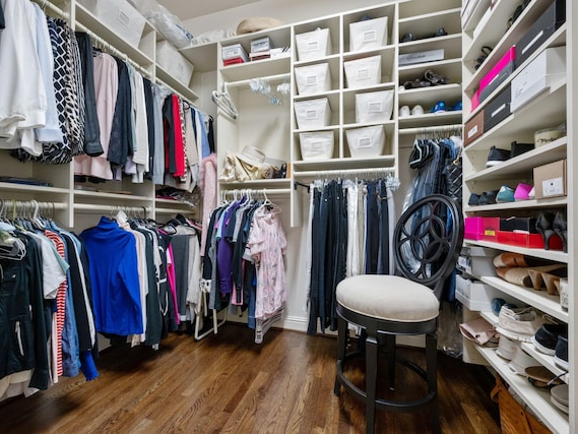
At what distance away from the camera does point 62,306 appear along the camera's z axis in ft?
3.87

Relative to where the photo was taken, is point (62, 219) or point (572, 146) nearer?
point (572, 146)

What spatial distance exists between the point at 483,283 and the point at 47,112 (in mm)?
2185

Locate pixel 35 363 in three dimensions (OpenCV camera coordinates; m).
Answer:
(-1.07, 0.62, 1.06)

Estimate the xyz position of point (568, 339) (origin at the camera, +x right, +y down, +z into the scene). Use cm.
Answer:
(79, 35, 75)

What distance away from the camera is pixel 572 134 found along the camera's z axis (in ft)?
2.33

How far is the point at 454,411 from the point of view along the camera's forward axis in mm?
1314

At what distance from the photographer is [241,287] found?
6.02 feet

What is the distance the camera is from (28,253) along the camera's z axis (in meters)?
1.08

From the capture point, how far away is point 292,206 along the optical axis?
1964mm

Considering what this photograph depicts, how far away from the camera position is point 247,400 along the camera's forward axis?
1368mm

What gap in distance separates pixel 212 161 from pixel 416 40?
177cm

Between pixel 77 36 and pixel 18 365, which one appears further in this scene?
pixel 77 36

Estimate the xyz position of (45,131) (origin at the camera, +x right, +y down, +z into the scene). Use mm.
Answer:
(-1060, -370, 1089)

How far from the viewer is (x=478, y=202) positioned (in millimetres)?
1326

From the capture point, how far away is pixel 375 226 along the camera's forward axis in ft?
5.60

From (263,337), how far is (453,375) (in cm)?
132

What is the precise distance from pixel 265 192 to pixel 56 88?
4.36 feet

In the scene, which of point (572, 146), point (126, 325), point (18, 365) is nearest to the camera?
point (572, 146)

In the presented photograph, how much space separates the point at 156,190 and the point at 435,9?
2.46 metres

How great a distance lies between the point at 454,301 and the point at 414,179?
82 centimetres

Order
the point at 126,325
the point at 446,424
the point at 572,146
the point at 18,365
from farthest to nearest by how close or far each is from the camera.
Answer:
1. the point at 126,325
2. the point at 446,424
3. the point at 18,365
4. the point at 572,146

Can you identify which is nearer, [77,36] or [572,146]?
[572,146]
